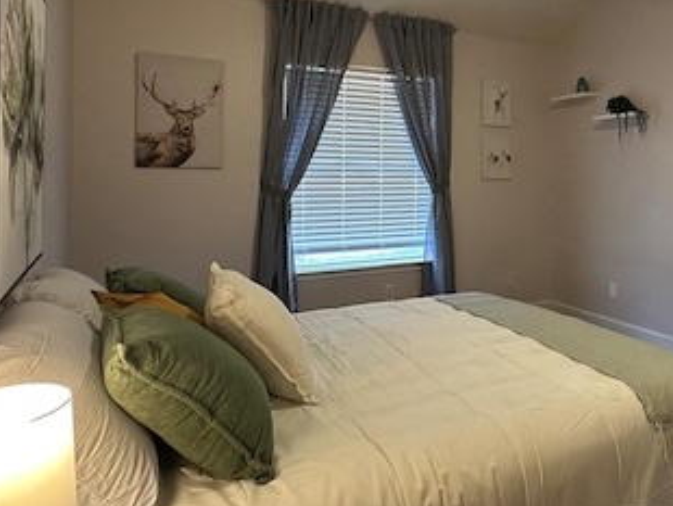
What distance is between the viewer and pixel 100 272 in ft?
12.4

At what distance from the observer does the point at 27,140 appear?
1.66 m

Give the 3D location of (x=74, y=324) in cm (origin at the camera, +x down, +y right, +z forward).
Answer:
(15, -61, 155)

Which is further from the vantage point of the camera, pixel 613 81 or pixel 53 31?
pixel 613 81

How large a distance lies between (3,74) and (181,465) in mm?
972

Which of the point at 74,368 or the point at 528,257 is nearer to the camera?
the point at 74,368

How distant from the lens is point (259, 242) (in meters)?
3.95

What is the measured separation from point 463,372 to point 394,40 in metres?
2.91

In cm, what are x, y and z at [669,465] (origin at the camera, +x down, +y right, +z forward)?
(60, 95, 154)

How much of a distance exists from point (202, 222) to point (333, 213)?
91cm

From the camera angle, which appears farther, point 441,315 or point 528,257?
point 528,257

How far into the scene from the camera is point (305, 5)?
12.2 feet

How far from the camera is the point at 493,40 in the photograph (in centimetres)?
434

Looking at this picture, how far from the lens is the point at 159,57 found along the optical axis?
11.9 feet

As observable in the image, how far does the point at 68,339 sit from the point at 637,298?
3818mm

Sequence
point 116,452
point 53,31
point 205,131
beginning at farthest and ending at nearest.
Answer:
point 205,131, point 53,31, point 116,452

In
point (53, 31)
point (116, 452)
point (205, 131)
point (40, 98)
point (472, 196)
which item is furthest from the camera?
point (472, 196)

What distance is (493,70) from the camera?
4.38 metres

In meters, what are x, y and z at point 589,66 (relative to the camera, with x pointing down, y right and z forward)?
(-1.53, 2.09, 4.12)

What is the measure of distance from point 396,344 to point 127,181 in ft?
7.47

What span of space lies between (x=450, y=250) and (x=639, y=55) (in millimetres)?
2064

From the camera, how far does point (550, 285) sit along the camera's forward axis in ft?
15.8

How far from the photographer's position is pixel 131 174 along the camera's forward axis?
146 inches
